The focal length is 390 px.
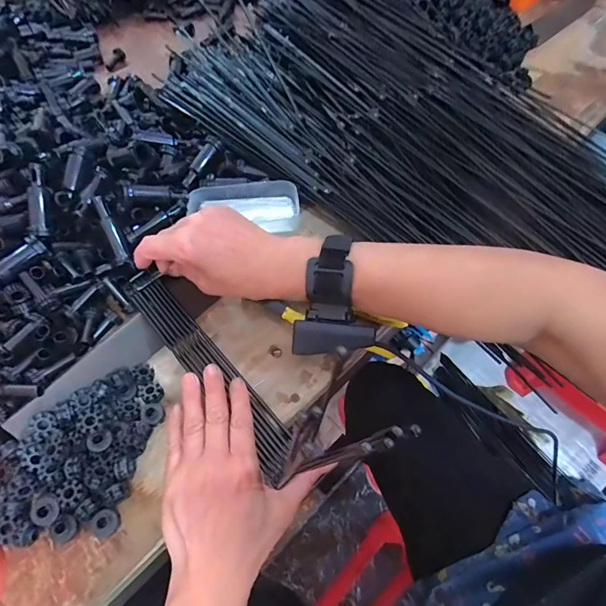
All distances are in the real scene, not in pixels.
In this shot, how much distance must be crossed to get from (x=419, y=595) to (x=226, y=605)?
0.867ft

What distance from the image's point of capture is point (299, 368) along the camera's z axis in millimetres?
365

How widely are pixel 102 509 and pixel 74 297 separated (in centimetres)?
19.4

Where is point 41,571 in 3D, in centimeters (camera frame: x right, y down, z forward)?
(-19.0, 19.6, 27.3)

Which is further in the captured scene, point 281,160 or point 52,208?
point 281,160

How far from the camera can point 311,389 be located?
35.3cm

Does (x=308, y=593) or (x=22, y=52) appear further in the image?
(x=308, y=593)

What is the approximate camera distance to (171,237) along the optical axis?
0.33m

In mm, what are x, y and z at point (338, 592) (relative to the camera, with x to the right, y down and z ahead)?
(84, 699, 866)

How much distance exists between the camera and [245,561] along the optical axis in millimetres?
260

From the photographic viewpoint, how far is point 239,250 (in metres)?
0.33

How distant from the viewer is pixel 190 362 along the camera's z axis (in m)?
0.35

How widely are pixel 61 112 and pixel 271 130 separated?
251 millimetres

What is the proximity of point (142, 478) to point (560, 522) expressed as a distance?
40.2 centimetres

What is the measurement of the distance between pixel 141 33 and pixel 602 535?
0.97m

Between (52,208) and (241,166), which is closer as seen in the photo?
(52,208)

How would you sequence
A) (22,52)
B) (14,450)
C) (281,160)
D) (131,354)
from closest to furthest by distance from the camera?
(14,450)
(131,354)
(281,160)
(22,52)

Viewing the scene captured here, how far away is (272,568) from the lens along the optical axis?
2.913 feet

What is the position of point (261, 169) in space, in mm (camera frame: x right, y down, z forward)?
(-47, -151, 484)

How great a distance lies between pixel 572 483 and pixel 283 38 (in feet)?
2.10

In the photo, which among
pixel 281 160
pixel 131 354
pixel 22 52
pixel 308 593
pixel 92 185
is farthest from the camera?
pixel 308 593

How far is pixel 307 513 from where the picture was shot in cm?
97.9

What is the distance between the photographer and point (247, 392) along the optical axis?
1.091 feet
